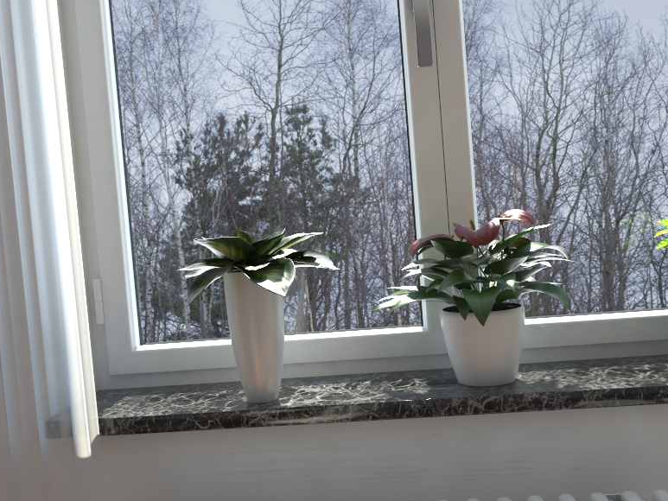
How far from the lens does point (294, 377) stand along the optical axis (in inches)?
61.9

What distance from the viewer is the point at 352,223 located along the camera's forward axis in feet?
5.19

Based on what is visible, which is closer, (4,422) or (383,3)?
(4,422)

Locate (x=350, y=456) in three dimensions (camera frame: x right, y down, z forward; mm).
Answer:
(29, 362, 1343)

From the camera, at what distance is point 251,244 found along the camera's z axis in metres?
1.34

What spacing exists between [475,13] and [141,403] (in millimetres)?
1009

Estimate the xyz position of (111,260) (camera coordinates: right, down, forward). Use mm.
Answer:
(-462, 21, 1583)

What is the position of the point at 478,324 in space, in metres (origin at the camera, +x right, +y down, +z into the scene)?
(0.25, 0.13, 1.33)

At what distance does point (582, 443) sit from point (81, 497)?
2.83ft

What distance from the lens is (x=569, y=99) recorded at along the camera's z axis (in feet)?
5.06

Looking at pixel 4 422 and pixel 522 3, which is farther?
pixel 522 3

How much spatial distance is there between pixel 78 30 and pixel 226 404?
2.70 feet

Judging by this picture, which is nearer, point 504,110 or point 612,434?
point 612,434

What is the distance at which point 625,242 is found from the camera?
1.54 m

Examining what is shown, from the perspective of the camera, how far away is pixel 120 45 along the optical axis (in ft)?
5.26

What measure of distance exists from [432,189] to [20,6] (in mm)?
814

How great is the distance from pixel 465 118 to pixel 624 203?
14.3 inches

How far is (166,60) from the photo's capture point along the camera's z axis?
5.25 feet

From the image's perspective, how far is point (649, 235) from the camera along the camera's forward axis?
1540mm

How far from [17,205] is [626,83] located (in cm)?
117

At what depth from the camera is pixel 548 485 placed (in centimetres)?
132
